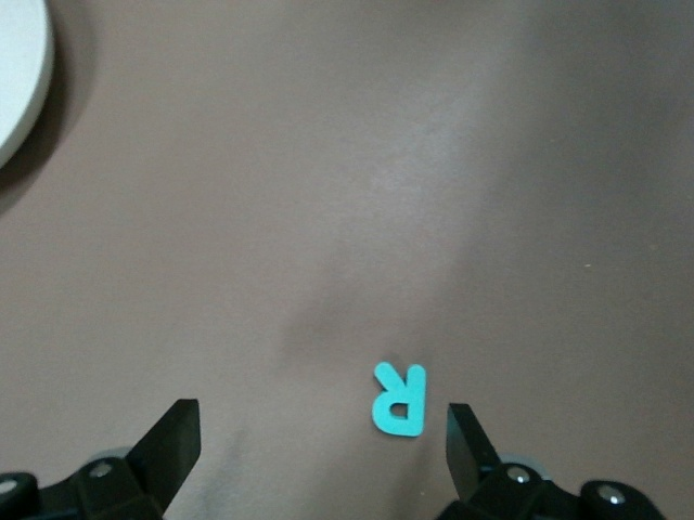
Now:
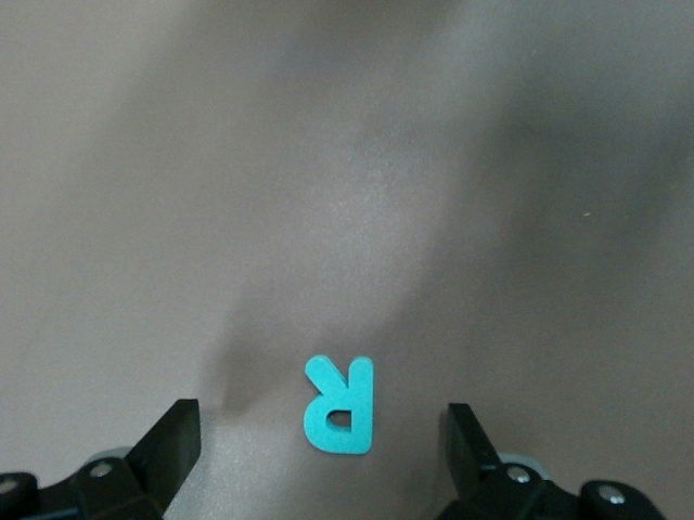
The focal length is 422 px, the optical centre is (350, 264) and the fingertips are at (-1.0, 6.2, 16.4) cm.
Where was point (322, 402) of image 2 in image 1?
[386, 396]
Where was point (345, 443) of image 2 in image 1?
[403, 427]
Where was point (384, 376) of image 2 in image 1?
[432, 380]
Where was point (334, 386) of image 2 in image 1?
[396, 385]
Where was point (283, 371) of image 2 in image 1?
[356, 372]
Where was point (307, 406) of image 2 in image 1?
[375, 399]
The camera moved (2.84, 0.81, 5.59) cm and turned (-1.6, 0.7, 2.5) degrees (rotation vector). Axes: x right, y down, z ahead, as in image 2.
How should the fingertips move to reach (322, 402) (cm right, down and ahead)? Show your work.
Same point in image 1: (386, 396)
Lens distortion: small
Without the rotation = (386, 396) rotated by (1.6, -0.7, -2.5) degrees = (386, 381)
Shift in x = 386 − 322 = 64 px
Pixels from centre = 386 − 350 = 36 px
Depth = (focal length × move right − pixels from centre × move ahead) / shift = (422 × 2.84 − 36 × 5.59) / 64 = (1198.48 − 201.24) / 64 = 997.24 / 64 = 15.6 cm
Right of the camera = (x − centre x) × depth / focal length = (322 − 350) × 15.6 / 422 = -1.0 cm
Down from the camera = (y − centre y) × depth / focal length = (402 − 264) × 15.6 / 422 = 5.1 cm
Offset = (right, down, depth) − fingertips = (-1.0, 5.1, 15.6) − (-1.0, 6.2, 16.4) = (0.0, -1.1, -0.8) cm
Between the fingers? maybe
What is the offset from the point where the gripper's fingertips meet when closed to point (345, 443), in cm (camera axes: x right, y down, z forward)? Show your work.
Same point in image 1: (403, 427)
Lens distortion: small
Without the rotation = (403, 427) rotated by (1.6, -0.7, -2.5) degrees = (404, 411)
Shift in x = 404 − 345 = 59 px
Pixels from centre = 404 − 350 = 54 px
Depth = (focal length × move right − pixels from centre × move ahead) / shift = (422 × 2.84 − 54 × 5.59) / 59 = (1198.48 − 301.86) / 59 = 896.62 / 59 = 15.2 cm
Right of the camera = (x − centre x) × depth / focal length = (345 − 350) × 15.2 / 422 = -0.2 cm
Down from the camera = (y − centre y) × depth / focal length = (443 − 264) × 15.2 / 422 = 6.4 cm
Offset = (right, down, depth) − fingertips = (-0.2, 6.4, 15.2) − (-1.0, 6.2, 16.4) = (0.8, 0.2, -1.2) cm
Between the fingers? yes
